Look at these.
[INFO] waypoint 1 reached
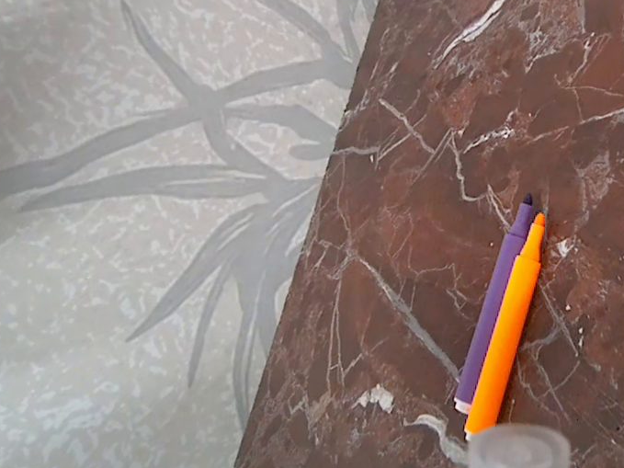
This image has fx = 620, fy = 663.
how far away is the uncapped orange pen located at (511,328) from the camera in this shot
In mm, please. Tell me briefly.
339 millimeters or so.
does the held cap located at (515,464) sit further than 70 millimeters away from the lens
yes
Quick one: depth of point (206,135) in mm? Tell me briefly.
Close to 702 millimeters.
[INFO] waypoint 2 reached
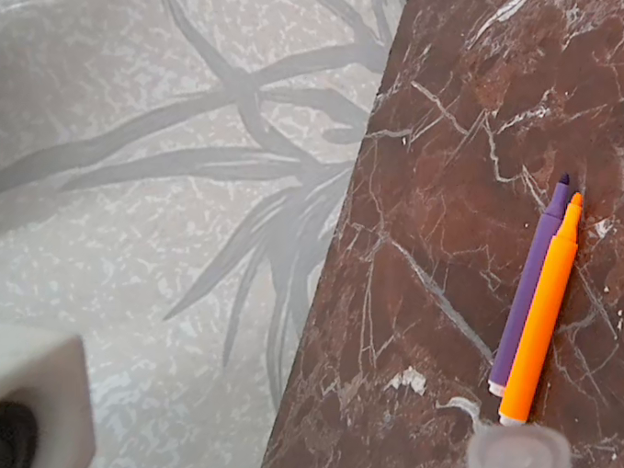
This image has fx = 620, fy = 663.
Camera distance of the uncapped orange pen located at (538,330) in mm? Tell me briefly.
324 millimeters, roughly.
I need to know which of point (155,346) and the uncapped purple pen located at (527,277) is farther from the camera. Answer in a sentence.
Point (155,346) is deeper.
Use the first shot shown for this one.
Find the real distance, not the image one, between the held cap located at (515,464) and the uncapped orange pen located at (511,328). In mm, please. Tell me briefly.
Looks like 268 millimeters.
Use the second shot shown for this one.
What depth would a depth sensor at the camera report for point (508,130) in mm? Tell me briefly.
Around 421 millimeters.
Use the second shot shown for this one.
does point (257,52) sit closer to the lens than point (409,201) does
no
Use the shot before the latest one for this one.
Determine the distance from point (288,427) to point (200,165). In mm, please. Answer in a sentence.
They're about 270 millimeters apart.
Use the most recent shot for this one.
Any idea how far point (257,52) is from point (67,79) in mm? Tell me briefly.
About 169 millimeters, straight-line.
